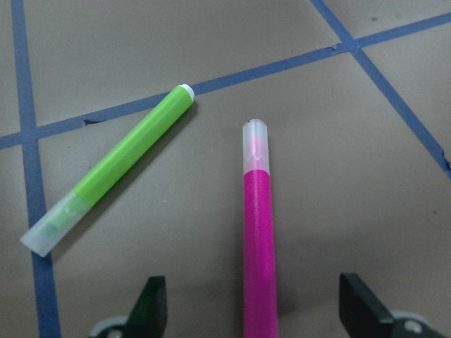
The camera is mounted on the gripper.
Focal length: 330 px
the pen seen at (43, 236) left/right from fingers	10.8 cm left
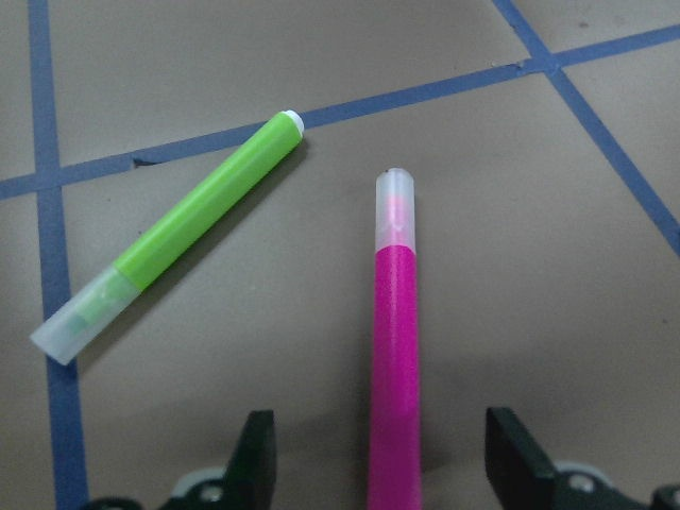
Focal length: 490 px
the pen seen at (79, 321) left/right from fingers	10.3 cm left
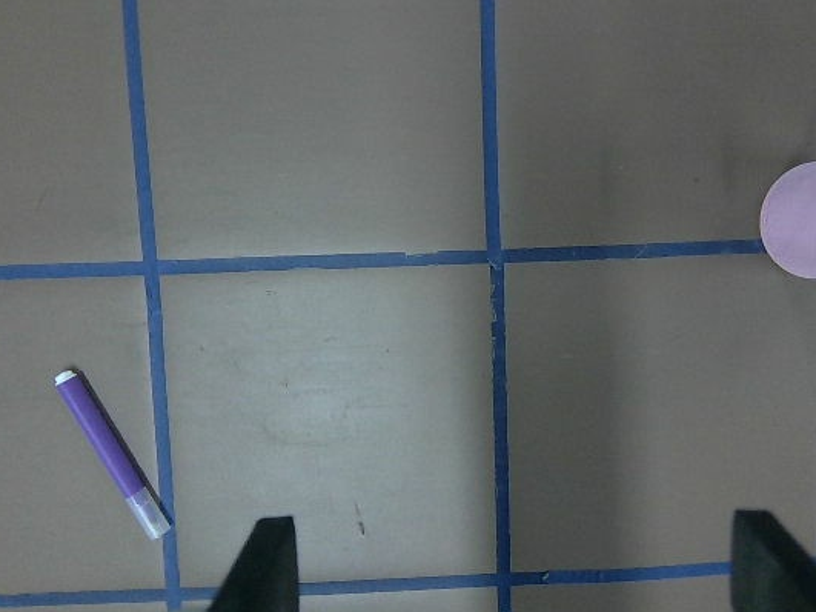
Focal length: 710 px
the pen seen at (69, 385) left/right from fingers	28.4 cm left
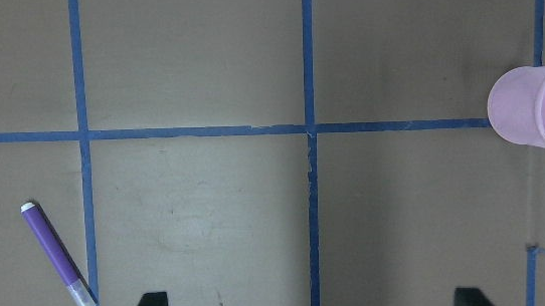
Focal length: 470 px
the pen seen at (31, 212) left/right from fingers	27.0 cm left
